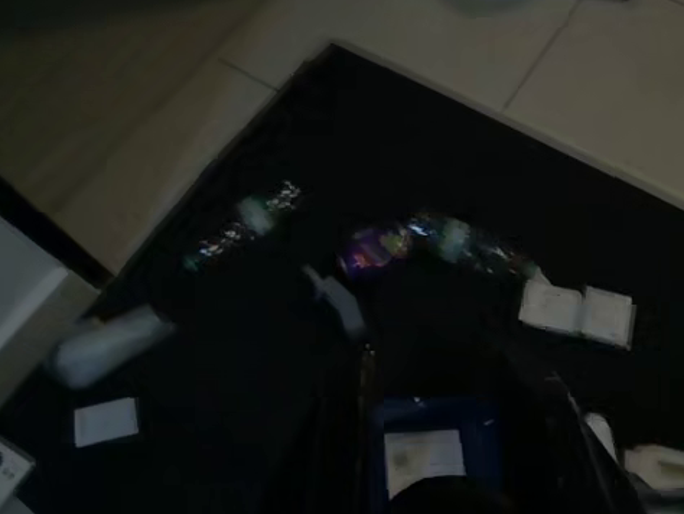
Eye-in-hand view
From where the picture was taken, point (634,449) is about 27.9 inches away.
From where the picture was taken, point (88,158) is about 39.9 inches away.
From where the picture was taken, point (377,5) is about 43.6 inches away.
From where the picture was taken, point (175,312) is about 34.1 inches away.
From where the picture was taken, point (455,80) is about 39.8 inches away.
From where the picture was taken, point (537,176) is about 35.6 inches away.
